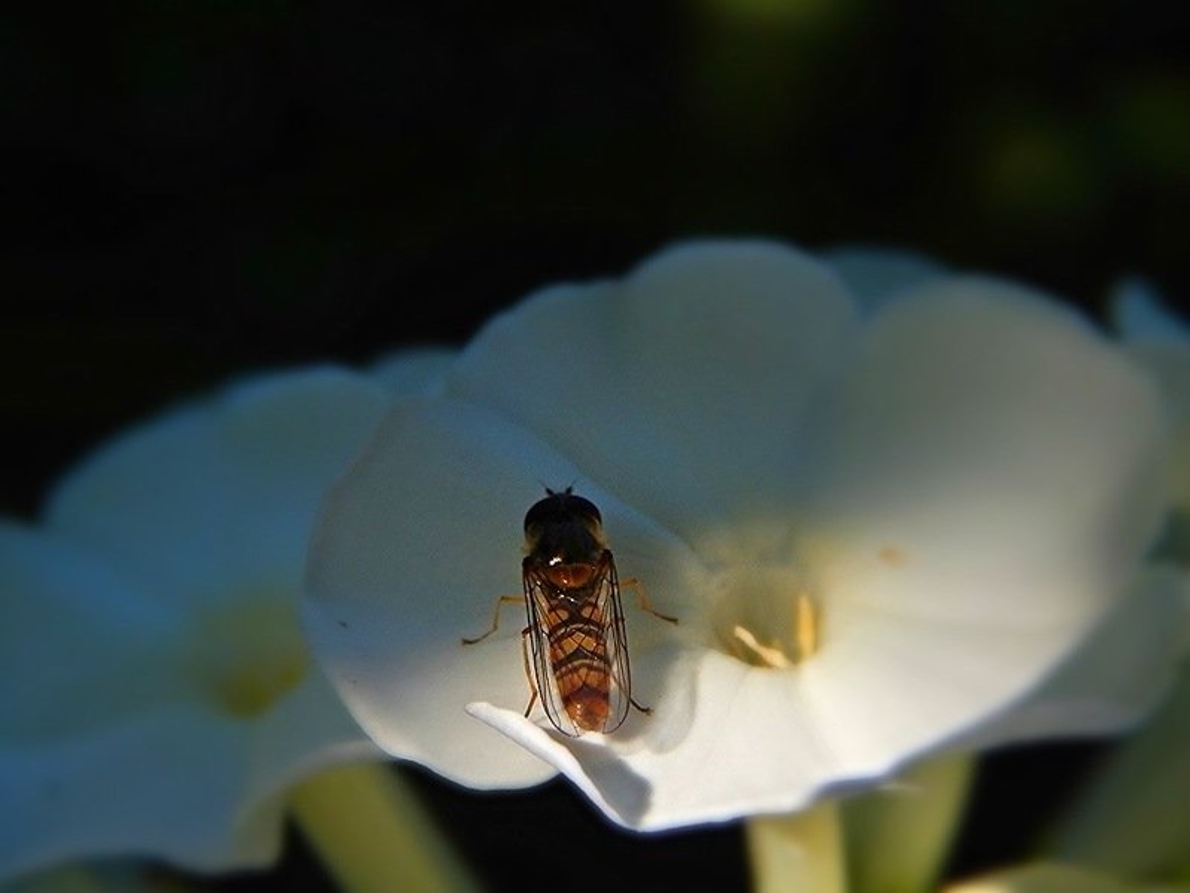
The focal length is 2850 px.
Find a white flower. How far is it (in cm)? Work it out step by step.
Position in the image: (757, 529)
Edges: (311, 582), (1156, 487)
Span in the image = √((1156 - 311)² + (582 - 487)²) = 850 px
Physical span ≈ 3.1 cm
Distance = focal length × physical span / span in the image = 2850 × 3.1 / 850 = 10.4 cm
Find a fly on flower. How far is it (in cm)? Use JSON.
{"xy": [573, 618], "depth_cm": 10.5}
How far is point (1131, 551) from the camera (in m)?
0.099
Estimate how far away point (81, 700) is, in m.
0.119
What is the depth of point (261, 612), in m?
0.122
